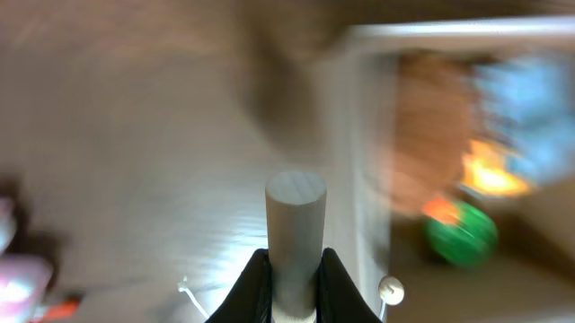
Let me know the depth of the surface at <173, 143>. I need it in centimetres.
23.5

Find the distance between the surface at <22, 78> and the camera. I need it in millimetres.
214

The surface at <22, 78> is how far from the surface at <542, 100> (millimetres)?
367

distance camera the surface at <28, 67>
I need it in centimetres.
21.4

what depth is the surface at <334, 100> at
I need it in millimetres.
248

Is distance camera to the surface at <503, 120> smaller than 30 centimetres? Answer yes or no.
yes

